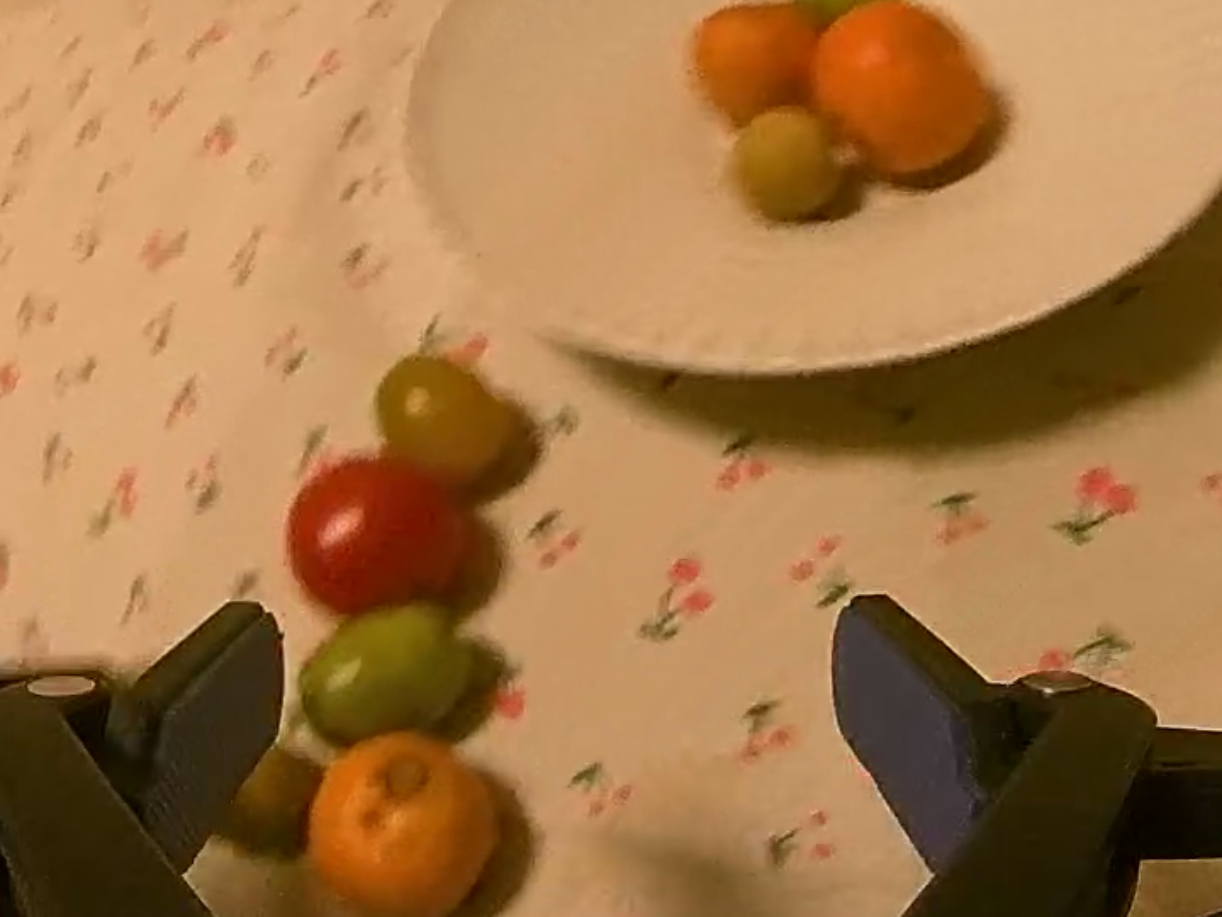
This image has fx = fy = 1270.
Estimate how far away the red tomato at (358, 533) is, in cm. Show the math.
Real size ≈ 4.1 cm
Edge pixels: (285, 545), (475, 515)
Apparent size = √((475 - 285)² + (545 - 515)²) = 192 px
Distance = focal length · real size / apparent size = 1270 · 4.1 / 192 = 27.1 cm
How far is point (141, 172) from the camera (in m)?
0.406
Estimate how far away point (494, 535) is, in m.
0.277
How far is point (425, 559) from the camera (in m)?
0.258
